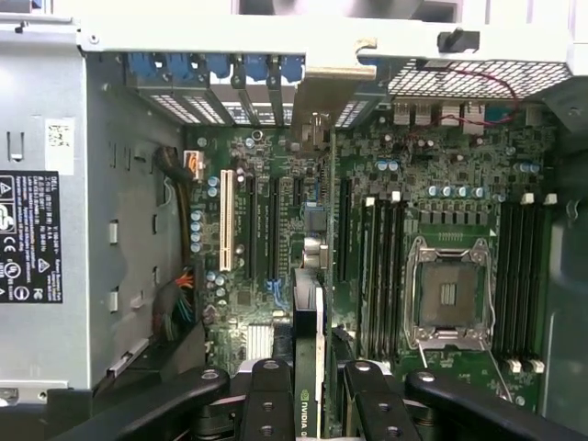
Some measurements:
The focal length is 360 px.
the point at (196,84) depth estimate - 0.205 meters
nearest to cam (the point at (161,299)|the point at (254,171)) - the point at (161,299)
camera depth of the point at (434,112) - 0.298 meters
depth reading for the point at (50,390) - 0.178 meters
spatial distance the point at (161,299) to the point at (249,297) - 0.085 meters
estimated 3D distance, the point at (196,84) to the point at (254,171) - 0.118 meters
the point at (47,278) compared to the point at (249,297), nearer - the point at (47,278)
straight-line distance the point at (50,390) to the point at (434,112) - 0.319 meters
